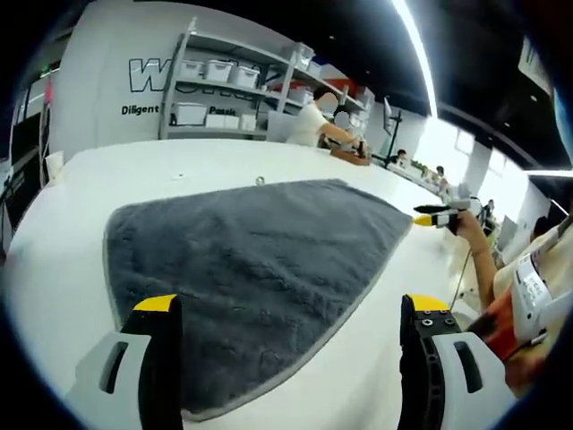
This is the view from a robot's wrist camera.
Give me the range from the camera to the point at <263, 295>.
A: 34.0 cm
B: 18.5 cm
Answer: B
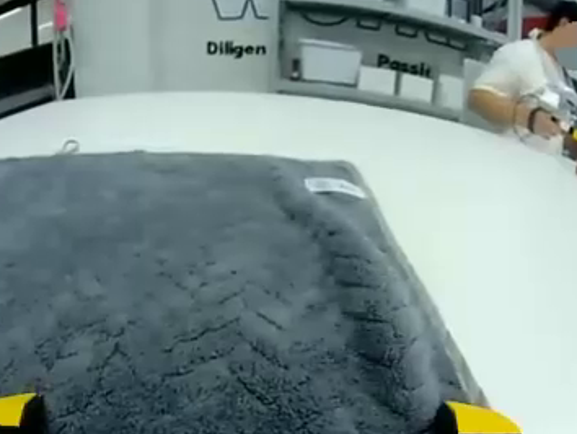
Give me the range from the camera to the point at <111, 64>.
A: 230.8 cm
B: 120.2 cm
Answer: A
